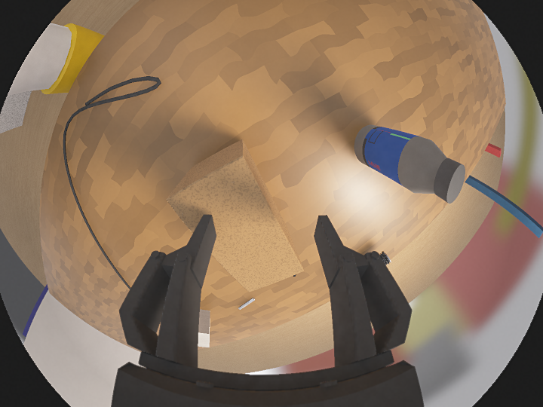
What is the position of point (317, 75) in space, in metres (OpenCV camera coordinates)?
(0.042, -0.117, 0.130)

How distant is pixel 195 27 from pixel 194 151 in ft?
0.398

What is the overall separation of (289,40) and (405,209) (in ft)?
0.919

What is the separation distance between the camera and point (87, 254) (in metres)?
0.176

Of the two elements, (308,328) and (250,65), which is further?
(308,328)

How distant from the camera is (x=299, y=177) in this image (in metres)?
0.177

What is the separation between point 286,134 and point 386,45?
169mm

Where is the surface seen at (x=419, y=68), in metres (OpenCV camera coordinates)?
(0.194, -0.177, 0.125)

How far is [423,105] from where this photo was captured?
0.495ft

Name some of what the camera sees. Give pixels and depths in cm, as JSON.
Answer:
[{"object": "bottle", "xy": [409, 161], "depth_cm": 9.9}, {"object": "box", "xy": [238, 217], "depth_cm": 10.7}]

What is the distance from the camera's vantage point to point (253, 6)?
0.087m

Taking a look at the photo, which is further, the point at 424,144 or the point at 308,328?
the point at 308,328

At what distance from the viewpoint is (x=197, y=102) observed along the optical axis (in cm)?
12.7

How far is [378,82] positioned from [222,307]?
1.298ft

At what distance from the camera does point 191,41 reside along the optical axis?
97mm

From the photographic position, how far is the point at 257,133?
14.9 cm

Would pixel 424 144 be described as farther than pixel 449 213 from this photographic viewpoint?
No

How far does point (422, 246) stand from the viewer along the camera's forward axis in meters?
1.515
